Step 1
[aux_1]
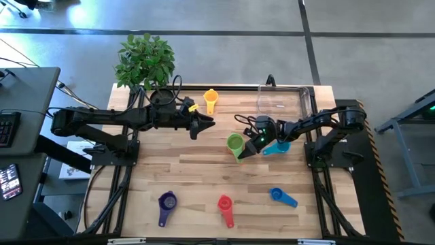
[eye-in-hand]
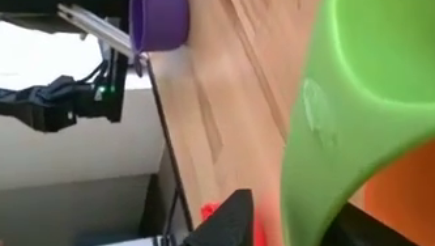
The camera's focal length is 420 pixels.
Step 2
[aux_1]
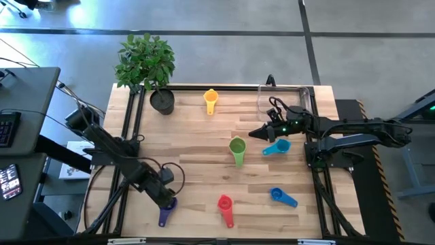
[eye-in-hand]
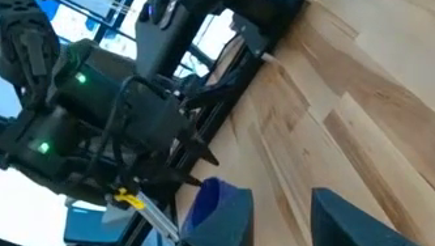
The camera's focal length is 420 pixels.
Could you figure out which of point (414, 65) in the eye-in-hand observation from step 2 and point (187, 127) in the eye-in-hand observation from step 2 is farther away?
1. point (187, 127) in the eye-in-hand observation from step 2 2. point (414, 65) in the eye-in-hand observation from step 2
1.
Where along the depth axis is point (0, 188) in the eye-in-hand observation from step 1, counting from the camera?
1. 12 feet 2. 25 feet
1.
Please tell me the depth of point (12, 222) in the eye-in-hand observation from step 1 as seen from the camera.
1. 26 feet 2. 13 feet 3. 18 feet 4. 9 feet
2.
